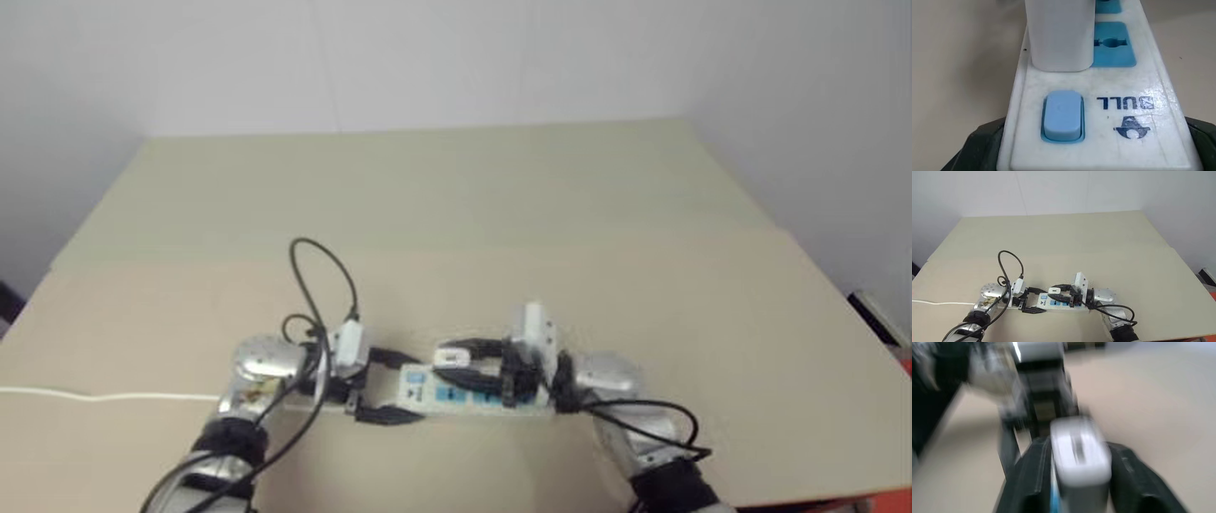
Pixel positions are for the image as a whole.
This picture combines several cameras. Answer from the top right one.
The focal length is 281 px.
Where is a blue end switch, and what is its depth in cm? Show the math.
Pixel: (1064, 116)
Edges: (1042, 116), (1083, 116)
Apparent size = 1083 - 1042 = 41 px
True size ≈ 1.3 cm
Depth = focal length * true size / apparent size = 281 * 1.3 / 41 = 8.9 cm
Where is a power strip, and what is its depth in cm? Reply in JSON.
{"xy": [1149, 131], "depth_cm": 8.3}
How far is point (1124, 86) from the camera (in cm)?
9.7
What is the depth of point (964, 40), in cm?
17.4
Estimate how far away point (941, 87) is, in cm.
14.4
